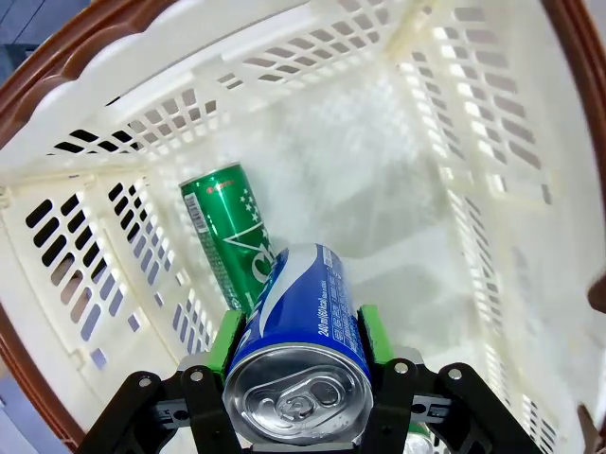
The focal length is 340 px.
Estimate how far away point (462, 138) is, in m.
0.192
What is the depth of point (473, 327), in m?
0.302
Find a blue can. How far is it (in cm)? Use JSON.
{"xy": [301, 351], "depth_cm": 10.1}
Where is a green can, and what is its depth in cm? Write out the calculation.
Location: (228, 232)
Edge pixels: (205, 253), (264, 230)
Size in the image = √((264 - 205)² + (253 - 230)²) = 63 px
Physical size ≈ 4.8 cm
Distance from the camera = focal length × physical size / size in the image = 340 × 4.8 / 63 = 25.9 cm
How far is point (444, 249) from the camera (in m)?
0.287
